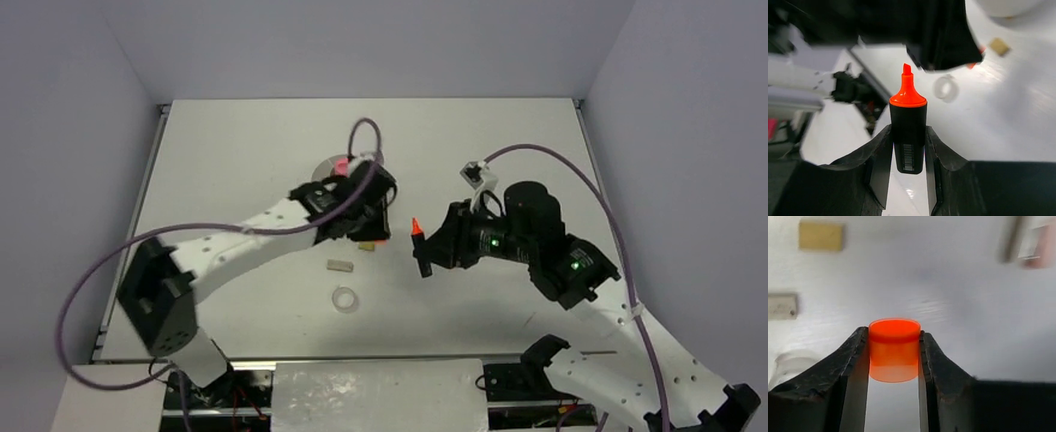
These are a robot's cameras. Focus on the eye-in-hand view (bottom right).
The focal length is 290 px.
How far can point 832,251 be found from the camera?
0.22 m

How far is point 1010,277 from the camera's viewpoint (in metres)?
0.29

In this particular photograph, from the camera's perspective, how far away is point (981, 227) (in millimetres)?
260

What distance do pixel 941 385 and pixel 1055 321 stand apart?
11.60 inches

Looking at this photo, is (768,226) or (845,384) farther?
(768,226)

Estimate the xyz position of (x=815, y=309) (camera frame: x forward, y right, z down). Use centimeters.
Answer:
(24.9, -8.5, -1.3)

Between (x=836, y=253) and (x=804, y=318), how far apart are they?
64 millimetres

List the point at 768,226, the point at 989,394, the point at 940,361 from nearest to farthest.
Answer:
the point at 989,394
the point at 940,361
the point at 768,226

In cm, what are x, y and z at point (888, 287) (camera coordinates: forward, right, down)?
(25.9, -2.2, -3.4)

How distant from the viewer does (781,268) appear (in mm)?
228

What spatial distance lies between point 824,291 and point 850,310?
1.15 inches

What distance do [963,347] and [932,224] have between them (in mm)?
134

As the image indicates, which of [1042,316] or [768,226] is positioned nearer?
[768,226]

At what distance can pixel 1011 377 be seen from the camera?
341 millimetres

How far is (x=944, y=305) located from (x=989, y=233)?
0.08 metres

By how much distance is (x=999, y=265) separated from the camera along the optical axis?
0.920ft

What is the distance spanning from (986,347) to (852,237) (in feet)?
0.60

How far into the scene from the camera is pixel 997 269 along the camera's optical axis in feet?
0.92

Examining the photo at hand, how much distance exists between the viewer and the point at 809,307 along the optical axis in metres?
0.25

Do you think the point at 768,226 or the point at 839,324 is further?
the point at 839,324

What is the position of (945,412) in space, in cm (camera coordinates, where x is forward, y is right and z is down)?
(4.7, 0.5, 1.4)

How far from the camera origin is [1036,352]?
33.8 cm

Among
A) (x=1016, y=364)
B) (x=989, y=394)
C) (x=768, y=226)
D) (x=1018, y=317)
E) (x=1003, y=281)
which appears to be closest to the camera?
(x=989, y=394)
